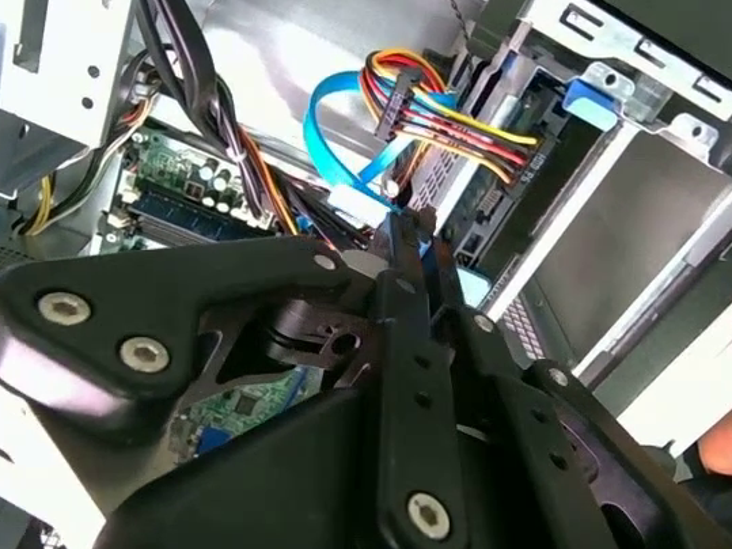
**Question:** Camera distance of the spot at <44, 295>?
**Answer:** Maybe 7.1 centimeters.

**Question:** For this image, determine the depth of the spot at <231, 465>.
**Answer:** Roughly 6.7 centimeters.

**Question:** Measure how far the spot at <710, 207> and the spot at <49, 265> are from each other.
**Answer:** That's roughly 21.3 centimeters.

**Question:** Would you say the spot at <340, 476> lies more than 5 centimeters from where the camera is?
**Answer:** Yep

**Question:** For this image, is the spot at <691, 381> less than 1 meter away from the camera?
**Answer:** Yep

